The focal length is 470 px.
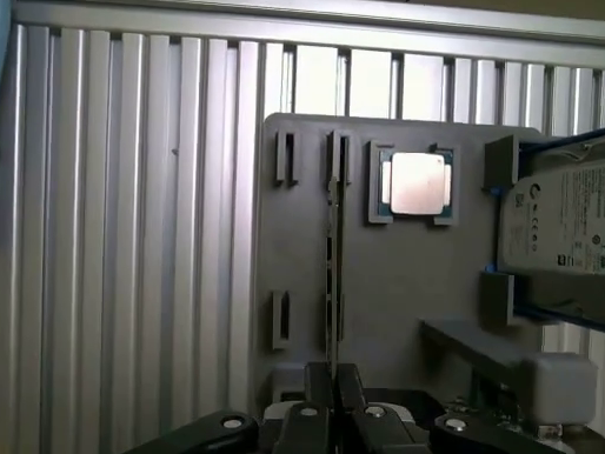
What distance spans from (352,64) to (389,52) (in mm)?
29

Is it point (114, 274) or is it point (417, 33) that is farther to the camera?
point (417, 33)

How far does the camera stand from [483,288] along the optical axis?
0.335 metres

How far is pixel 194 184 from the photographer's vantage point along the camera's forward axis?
324mm

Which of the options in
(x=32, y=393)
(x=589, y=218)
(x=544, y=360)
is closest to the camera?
(x=544, y=360)

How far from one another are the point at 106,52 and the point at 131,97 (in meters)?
0.035

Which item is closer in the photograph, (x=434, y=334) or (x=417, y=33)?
(x=434, y=334)

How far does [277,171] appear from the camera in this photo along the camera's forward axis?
305 millimetres

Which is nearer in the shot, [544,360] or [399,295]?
[544,360]

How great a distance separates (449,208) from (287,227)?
11.3 cm

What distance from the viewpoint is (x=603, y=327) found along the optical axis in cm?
24.0

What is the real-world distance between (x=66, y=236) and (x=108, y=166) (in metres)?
0.056

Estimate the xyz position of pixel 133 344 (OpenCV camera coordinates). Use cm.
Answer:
(-11.7, 8.1, 31.5)

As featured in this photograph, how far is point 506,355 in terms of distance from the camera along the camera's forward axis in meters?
0.228

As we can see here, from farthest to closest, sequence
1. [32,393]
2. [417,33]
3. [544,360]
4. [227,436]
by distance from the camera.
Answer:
[417,33]
[32,393]
[544,360]
[227,436]

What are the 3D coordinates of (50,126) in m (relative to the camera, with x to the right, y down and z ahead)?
(-0.172, -0.069, 0.313)

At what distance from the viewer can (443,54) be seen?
13.70 inches

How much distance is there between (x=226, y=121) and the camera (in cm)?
32.9

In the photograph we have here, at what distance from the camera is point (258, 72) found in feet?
1.089

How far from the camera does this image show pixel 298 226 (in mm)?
324

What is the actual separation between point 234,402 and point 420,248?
172 millimetres

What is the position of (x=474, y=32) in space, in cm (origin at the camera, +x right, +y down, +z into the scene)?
(13.0, -14.7, 35.6)

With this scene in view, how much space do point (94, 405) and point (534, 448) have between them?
30.1 cm
